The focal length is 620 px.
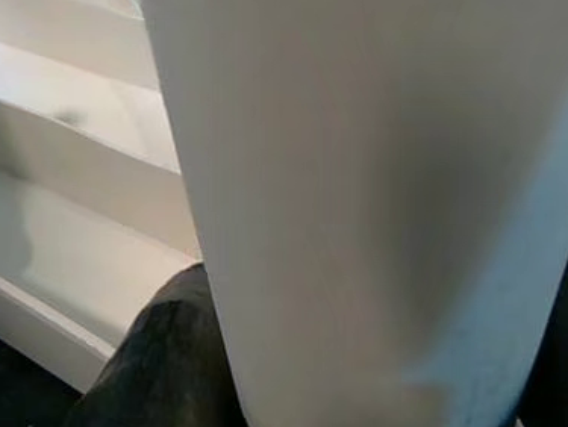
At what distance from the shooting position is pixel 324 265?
0.172ft

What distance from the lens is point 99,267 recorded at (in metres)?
0.22

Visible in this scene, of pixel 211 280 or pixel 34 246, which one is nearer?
pixel 211 280

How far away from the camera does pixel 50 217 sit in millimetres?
235

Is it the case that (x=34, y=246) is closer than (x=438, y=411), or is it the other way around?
(x=438, y=411)

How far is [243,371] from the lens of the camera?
0.06 metres

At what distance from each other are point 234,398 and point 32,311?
118 mm

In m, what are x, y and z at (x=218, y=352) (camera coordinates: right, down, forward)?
(-0.007, 0.015, 0.067)

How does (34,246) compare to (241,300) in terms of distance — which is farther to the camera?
(34,246)

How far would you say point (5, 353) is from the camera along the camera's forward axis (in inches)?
7.86

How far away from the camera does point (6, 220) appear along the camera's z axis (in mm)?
232

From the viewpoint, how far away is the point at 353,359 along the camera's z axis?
0.06 metres

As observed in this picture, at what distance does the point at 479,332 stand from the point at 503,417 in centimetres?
1.5

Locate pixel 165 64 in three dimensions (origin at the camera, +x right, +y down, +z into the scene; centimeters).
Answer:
(-1.1, -1.4, 5.6)

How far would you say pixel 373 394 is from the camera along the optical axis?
58 mm

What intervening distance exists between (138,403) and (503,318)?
35 millimetres

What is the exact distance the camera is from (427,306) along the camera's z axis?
0.173ft

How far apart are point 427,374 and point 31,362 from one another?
0.17 metres

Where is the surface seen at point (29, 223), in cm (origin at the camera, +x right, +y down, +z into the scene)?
(-9.4, 0.3, 23.1)
